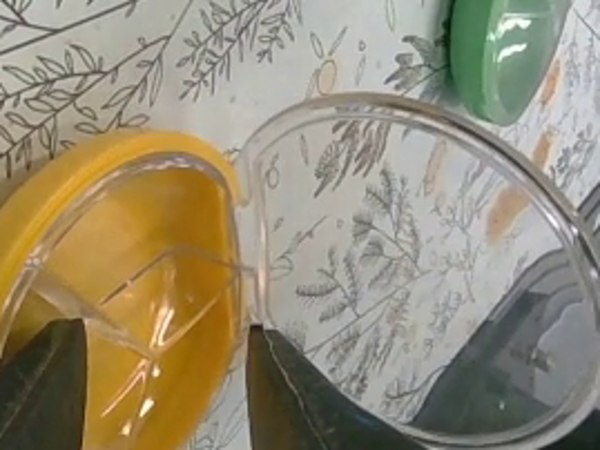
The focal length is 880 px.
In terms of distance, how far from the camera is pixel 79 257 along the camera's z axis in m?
0.15

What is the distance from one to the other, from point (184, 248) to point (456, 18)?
0.470 feet

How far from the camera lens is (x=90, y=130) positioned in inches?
5.88

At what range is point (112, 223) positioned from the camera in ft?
0.50

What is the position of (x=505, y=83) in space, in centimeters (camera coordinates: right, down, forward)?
(6.7, -4.7, 30.4)

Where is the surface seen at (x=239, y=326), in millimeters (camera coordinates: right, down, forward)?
(-13, 21, 180)

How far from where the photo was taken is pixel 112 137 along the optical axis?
138mm

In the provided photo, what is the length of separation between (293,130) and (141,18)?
0.07 metres

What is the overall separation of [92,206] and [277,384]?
0.166 ft

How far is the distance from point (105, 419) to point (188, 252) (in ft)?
0.12

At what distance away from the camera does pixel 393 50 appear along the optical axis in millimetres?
251

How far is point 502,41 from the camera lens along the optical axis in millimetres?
298

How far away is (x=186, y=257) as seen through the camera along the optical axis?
16.9cm

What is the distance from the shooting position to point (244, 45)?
185 millimetres

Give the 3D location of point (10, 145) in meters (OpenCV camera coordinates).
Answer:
(-0.046, -0.013, 0.133)

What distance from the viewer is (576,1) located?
1.347 ft
